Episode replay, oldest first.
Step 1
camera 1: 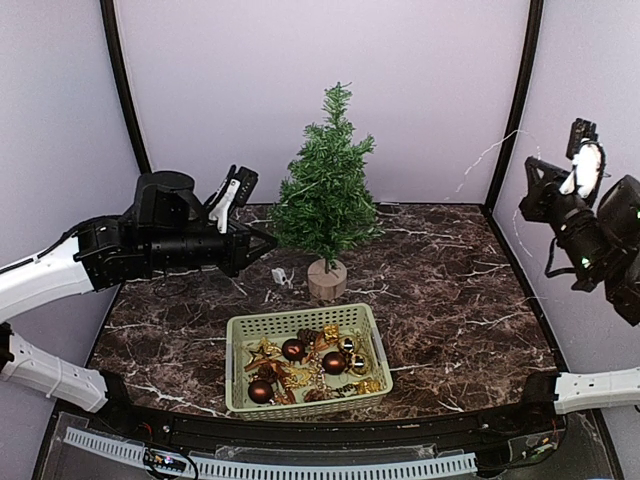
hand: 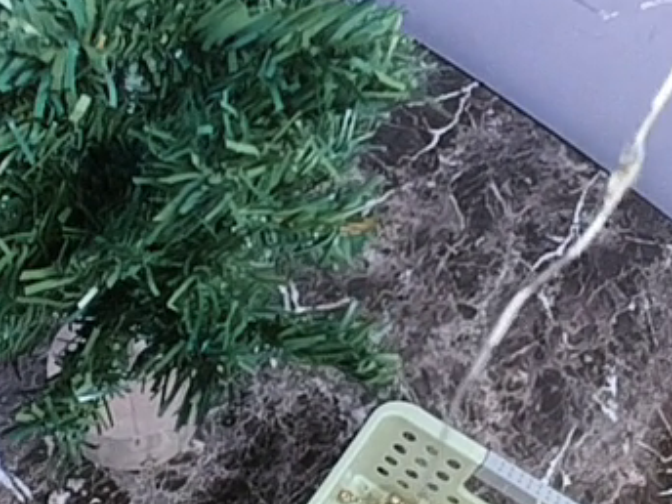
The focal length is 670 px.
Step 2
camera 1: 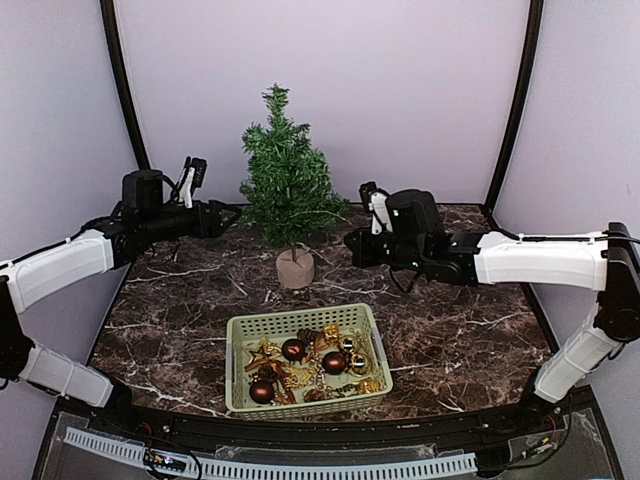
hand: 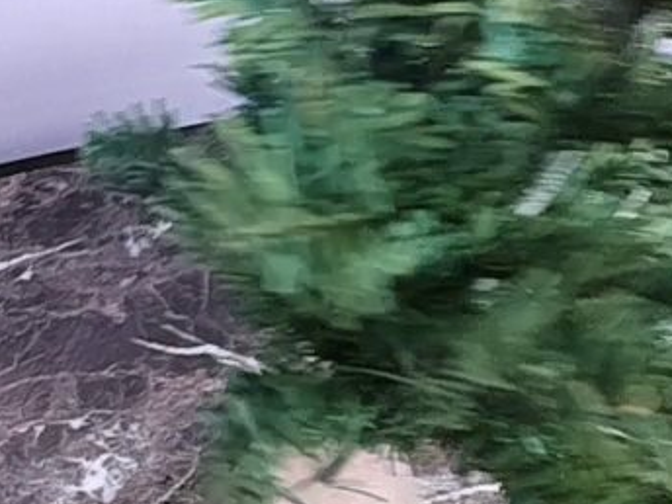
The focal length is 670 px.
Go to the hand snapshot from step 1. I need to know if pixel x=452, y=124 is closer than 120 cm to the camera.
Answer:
Yes
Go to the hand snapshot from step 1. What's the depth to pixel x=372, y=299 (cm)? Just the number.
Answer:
50.8
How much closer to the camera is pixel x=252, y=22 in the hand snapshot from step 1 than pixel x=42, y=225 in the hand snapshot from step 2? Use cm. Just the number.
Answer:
26.0
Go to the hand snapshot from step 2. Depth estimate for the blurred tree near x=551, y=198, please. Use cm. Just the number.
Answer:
13.0
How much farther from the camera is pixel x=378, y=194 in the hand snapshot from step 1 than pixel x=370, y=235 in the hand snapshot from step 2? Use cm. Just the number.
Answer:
44.9
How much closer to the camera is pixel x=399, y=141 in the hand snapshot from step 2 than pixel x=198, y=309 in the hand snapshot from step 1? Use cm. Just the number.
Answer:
4.9
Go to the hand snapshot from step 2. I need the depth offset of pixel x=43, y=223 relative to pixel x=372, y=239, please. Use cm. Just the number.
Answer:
30.4
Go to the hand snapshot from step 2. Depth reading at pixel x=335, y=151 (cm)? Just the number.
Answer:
13.1
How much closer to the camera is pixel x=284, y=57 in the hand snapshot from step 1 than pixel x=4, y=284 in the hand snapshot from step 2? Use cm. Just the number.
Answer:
22.1
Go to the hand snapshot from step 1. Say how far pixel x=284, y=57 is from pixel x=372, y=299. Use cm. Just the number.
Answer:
34.9
